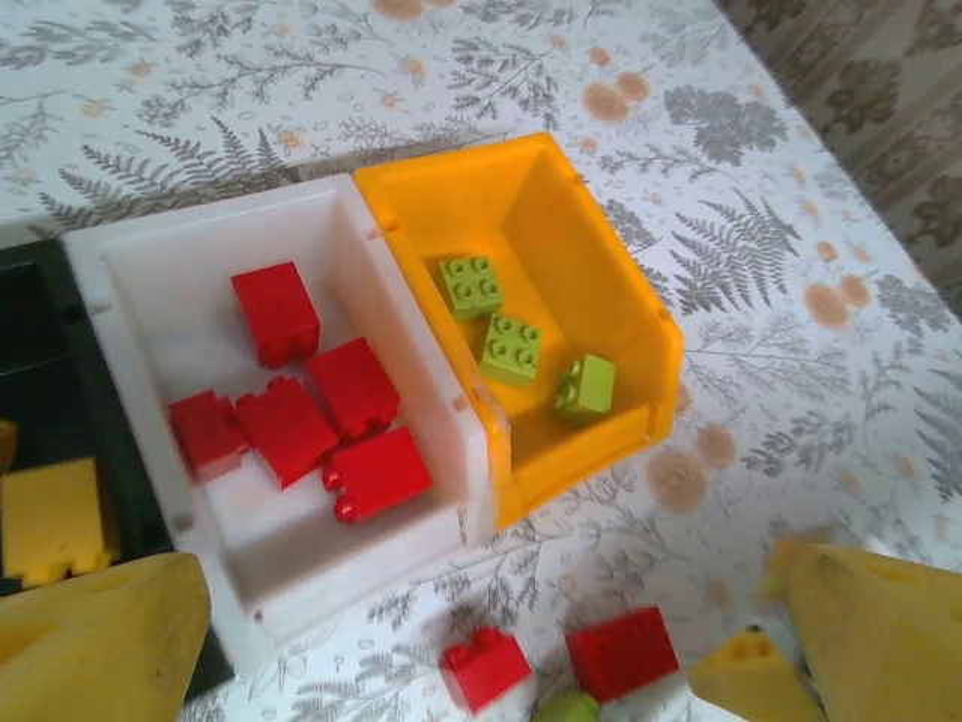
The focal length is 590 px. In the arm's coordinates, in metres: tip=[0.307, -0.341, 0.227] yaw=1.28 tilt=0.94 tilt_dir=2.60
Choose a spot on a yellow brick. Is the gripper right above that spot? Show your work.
Yellow brick: pixel (53, 519)
Where the gripper would land: (354, 621)
Error right in the picture ≈ -0.122 m
Error up in the picture ≈ 0.034 m
Picture right, in the arm's axes = (cos(yaw), sin(yaw)) = (cos(1.28), sin(1.28)) = (0.287, 0.958)
Picture up, in the arm's axes = (-sin(yaw), cos(yaw)) = (-0.958, 0.287)
Move = error right × picture right + error up × picture up = -0.122 × (0.287, 0.958) + 0.034 × (-0.958, 0.287) = (-0.068, -0.107) m
Target = tip + move = (0.307, -0.341) + (-0.068, -0.107) = (0.239, -0.448) m
Length of the move = √((-0.068)² + (-0.107)²) = 0.127 m
Lined up (within 0.02 m)? 0.127 ≥ 0.02, so no
